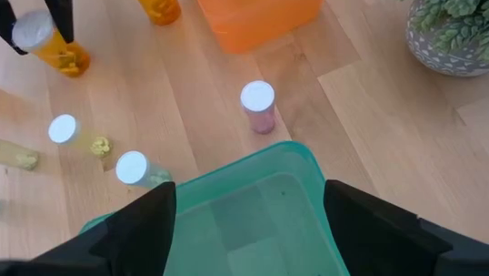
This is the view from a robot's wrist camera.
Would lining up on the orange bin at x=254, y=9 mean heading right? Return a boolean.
True
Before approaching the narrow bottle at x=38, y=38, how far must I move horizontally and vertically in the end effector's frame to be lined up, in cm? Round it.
Move 20 centimeters left and 5 centimeters up.
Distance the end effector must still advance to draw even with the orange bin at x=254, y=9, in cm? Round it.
Approx. 18 centimeters.
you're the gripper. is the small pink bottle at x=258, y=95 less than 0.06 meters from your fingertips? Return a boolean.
False
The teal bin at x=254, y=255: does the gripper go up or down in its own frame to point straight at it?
It's down.
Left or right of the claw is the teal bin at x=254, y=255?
Right, that's it.
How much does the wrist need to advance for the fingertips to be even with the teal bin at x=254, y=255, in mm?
Approx. 109 millimeters.
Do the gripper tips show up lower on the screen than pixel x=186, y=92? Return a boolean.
True.
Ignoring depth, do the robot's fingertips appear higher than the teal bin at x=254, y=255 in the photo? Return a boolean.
True.
